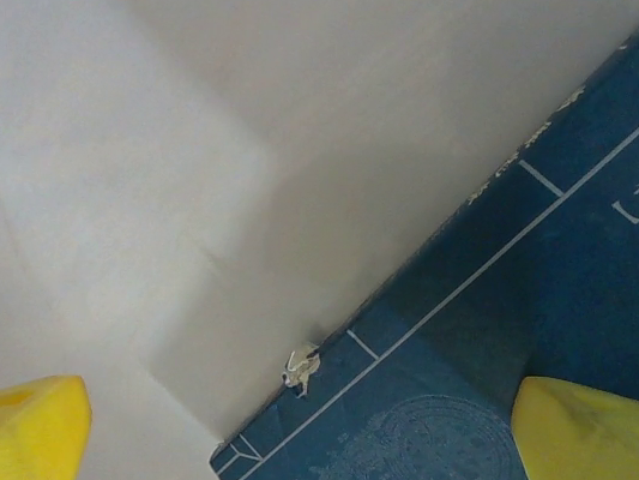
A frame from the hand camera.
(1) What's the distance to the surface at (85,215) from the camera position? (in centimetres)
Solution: Around 13.4 centimetres.
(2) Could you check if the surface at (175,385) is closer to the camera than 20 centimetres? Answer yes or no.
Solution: Yes.
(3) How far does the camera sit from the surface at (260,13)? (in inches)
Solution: Around 3.8 inches.
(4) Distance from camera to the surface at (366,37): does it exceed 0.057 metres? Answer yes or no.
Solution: Yes.
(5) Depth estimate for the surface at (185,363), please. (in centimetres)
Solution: Around 13.9 centimetres.
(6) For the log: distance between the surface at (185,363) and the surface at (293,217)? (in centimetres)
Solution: Around 6.1 centimetres.
